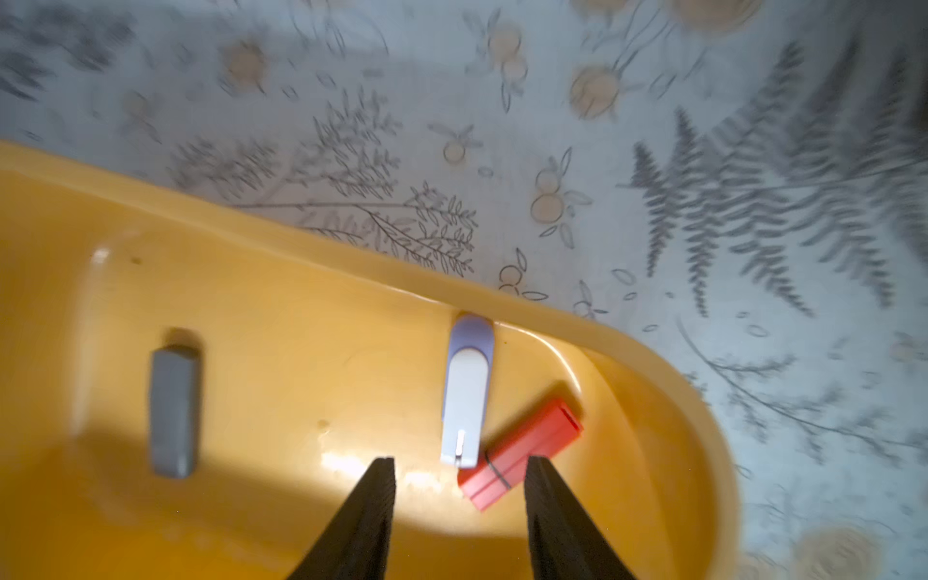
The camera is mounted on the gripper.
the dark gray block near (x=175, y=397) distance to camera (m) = 0.138
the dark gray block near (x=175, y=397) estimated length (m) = 0.056
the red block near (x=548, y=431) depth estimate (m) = 0.135
